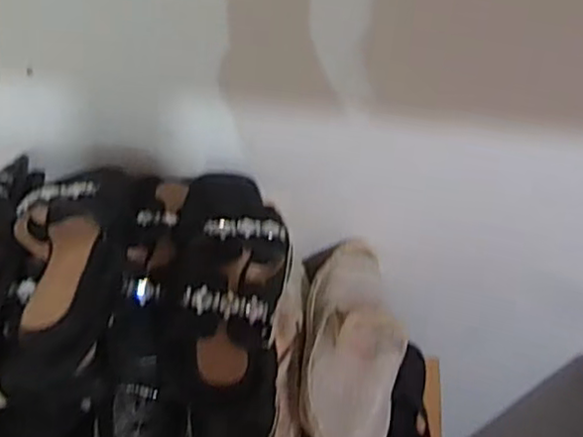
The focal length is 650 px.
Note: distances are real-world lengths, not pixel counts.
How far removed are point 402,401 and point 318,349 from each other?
222 mm

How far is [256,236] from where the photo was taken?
2.155ft

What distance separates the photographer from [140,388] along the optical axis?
0.633m

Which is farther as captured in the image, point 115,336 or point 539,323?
point 539,323

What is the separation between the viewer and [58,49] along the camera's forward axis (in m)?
0.688

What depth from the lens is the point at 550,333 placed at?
0.926 m

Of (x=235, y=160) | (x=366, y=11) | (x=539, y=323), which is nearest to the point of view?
(x=366, y=11)

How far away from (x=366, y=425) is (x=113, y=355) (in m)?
0.243

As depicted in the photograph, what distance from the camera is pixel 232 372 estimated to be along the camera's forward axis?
591mm

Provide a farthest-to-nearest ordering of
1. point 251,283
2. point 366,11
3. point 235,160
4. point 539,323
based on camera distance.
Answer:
point 539,323 → point 235,160 → point 251,283 → point 366,11

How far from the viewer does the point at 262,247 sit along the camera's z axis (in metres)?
0.664

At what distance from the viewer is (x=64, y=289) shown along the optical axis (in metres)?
0.568

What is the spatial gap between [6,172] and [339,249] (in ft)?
1.259

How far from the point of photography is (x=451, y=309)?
0.996 m

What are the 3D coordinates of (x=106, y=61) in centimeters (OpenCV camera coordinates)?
(-19.4, -16.4, 70.1)

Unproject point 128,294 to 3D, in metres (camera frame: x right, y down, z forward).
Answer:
(-0.155, 0.073, 0.633)

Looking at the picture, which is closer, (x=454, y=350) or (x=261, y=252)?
(x=261, y=252)

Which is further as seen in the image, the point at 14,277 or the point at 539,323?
the point at 539,323

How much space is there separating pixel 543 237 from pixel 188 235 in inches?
19.97

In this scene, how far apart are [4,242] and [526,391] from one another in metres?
0.759

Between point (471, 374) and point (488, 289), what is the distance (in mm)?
146

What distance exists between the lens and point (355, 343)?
0.654 meters

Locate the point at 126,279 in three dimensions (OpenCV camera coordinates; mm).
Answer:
(-159, 60, 641)
